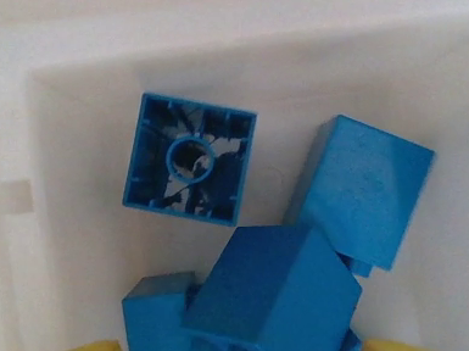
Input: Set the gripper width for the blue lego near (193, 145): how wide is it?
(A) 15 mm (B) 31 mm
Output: B
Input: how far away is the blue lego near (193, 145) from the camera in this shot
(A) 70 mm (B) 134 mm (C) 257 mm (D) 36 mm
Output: B
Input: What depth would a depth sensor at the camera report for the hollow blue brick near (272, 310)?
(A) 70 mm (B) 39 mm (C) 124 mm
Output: C
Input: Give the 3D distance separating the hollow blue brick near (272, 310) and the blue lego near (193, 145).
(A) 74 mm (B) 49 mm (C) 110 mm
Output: B
